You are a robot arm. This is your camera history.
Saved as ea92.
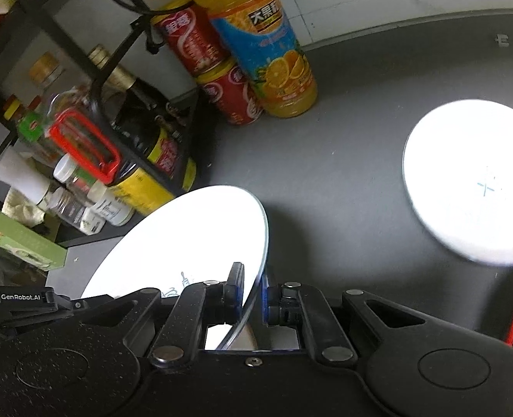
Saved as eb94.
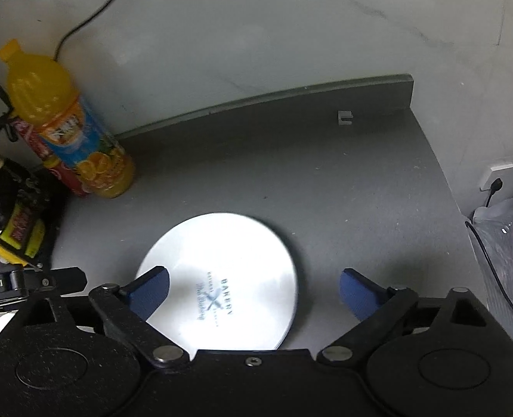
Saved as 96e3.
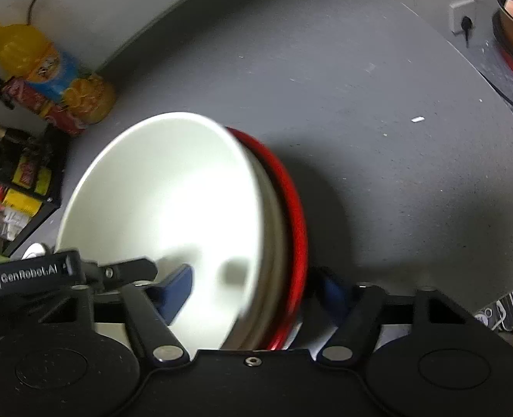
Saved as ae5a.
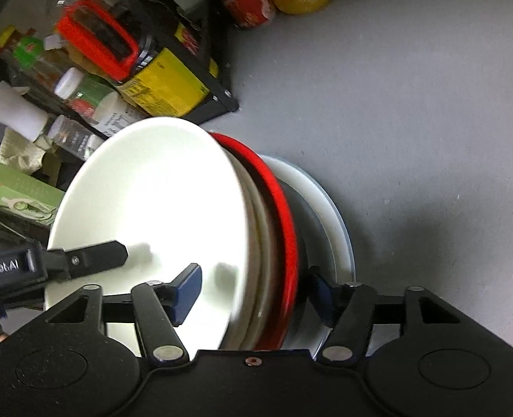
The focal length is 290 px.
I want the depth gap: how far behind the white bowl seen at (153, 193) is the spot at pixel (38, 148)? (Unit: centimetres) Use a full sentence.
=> The distance from the camera to the spot at pixel (38, 148) exceeds that to the white bowl seen at (153, 193) by 19.1 cm.
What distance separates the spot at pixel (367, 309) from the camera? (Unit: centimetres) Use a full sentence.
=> Looking through the camera, the spot at pixel (367, 309) is about 7.8 cm away.
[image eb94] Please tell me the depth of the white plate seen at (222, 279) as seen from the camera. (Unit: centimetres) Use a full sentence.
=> The range from the camera to the white plate seen at (222, 279) is 29.2 cm.
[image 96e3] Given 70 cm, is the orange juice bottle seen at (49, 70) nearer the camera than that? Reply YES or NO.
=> YES
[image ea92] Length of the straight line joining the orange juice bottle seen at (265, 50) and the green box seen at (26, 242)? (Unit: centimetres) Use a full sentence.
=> Going straight from the orange juice bottle seen at (265, 50) to the green box seen at (26, 242) covers 48.2 cm.
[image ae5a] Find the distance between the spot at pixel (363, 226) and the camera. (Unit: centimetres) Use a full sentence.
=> The z-distance from the camera to the spot at pixel (363, 226) is 20.6 cm.
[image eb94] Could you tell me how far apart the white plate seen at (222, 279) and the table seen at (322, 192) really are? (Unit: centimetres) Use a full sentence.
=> The straight-line distance between the white plate seen at (222, 279) and the table seen at (322, 192) is 14.6 cm.
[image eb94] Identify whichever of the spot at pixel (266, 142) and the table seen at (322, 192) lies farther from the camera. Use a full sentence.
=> Of the spot at pixel (266, 142) and the table seen at (322, 192), the one sitting further away is the spot at pixel (266, 142).
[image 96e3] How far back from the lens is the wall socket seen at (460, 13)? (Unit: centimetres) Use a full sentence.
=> From where the picture was taken, the wall socket seen at (460, 13) is about 41.7 cm away.
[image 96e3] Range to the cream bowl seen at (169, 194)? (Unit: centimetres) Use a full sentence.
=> The camera sees the cream bowl seen at (169, 194) at a depth of 19.7 cm.
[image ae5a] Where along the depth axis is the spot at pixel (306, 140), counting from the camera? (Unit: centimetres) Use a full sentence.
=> The distance between the lens and the spot at pixel (306, 140) is 25.1 cm.
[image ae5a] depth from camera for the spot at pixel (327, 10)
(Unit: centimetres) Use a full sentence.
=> The depth at the spot at pixel (327, 10) is 29.3 cm.
